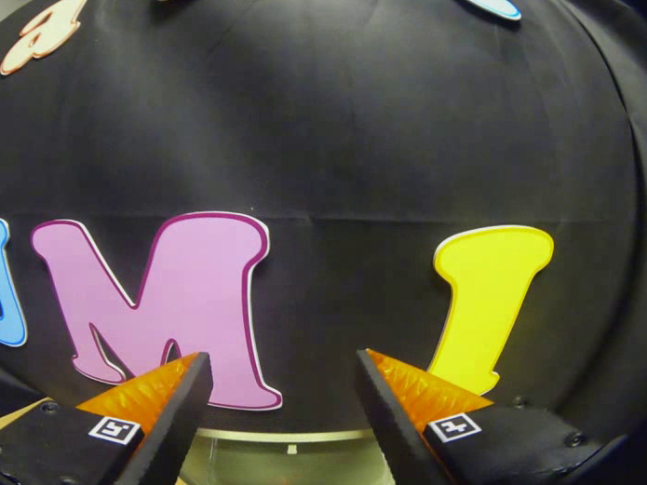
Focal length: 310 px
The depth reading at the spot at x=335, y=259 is 29 centimetres.
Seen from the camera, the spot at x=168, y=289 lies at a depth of 29 centimetres.
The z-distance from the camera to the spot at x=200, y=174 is 27 centimetres.
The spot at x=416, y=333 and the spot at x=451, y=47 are 37 centimetres apart.
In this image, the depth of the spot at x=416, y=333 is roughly 31 centimetres.
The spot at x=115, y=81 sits 24 centimetres from the camera.
